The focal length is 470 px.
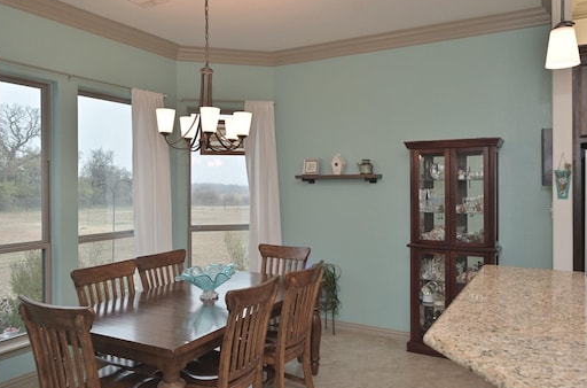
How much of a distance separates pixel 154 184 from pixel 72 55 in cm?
132

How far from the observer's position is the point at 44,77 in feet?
12.1

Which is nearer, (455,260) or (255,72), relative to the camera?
(455,260)

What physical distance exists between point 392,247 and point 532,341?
3.29 meters

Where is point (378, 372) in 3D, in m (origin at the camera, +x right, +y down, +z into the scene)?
(0.68, 1.41, 3.78)

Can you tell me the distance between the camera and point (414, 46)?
449cm

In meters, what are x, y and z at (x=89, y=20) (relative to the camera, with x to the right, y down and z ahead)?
(-1.73, -1.48, 3.99)

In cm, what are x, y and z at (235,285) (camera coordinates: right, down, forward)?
(-42, 66, 345)

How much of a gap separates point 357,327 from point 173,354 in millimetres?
2957

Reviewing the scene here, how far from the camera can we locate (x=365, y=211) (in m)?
4.76

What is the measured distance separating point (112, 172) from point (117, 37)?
124 cm

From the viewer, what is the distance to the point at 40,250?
3789 mm

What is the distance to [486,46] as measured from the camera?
4.19m

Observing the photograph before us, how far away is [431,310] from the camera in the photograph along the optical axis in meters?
4.26

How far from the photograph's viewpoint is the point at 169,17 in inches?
161

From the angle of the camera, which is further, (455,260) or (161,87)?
(161,87)

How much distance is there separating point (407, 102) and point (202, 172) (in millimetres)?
2253

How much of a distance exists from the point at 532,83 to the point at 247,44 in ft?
8.84

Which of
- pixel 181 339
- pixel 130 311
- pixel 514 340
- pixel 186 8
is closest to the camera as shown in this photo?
pixel 514 340

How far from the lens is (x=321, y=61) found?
497cm

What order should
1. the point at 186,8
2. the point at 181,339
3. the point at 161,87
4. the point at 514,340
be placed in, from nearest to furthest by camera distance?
the point at 514,340, the point at 181,339, the point at 186,8, the point at 161,87

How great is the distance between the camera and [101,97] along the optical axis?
430 cm

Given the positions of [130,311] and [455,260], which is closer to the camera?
[130,311]
